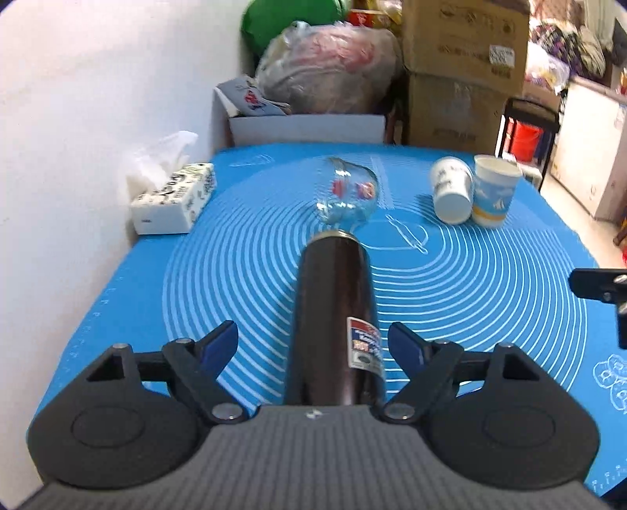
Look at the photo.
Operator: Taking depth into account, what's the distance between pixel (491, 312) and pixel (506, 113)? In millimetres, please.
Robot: 639mm.
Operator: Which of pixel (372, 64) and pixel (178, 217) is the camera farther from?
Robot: Pixel (372, 64).
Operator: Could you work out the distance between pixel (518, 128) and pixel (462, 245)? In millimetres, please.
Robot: 2197mm.
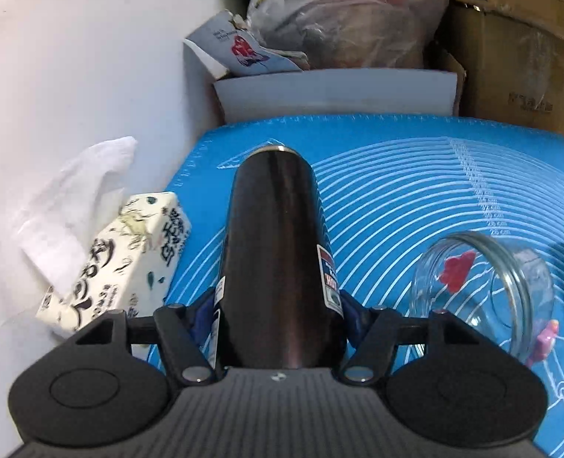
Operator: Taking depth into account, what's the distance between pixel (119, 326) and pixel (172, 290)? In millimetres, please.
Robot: 133mm.
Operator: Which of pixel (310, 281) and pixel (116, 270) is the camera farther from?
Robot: Pixel (116, 270).
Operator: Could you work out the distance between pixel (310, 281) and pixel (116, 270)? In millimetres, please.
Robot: 125mm.
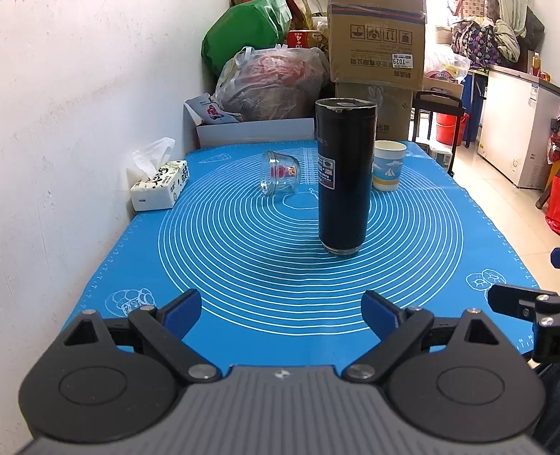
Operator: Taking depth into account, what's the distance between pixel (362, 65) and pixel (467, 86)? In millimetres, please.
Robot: 2060mm.
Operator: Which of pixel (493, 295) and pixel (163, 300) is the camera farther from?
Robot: Pixel (163, 300).
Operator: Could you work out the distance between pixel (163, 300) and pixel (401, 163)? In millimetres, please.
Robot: 455mm.
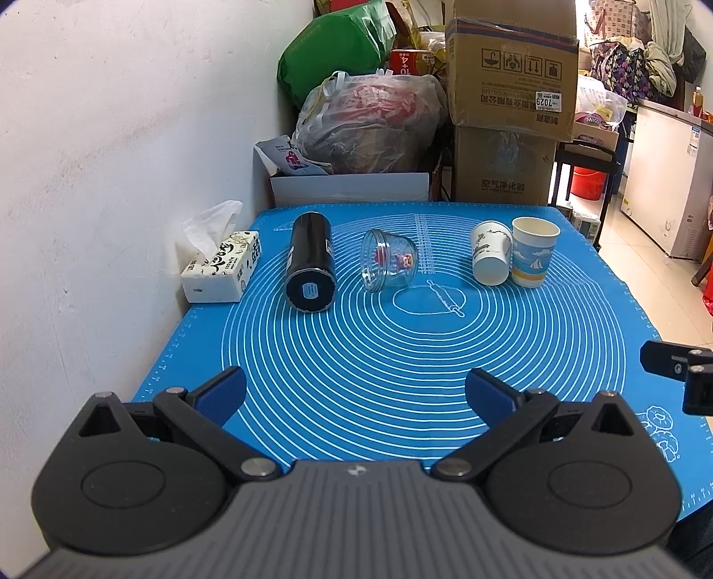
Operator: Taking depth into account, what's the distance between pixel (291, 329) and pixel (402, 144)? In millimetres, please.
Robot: 516mm.
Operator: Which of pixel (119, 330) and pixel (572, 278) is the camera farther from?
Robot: Pixel (572, 278).
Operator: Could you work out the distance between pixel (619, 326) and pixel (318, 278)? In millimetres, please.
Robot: 416mm.
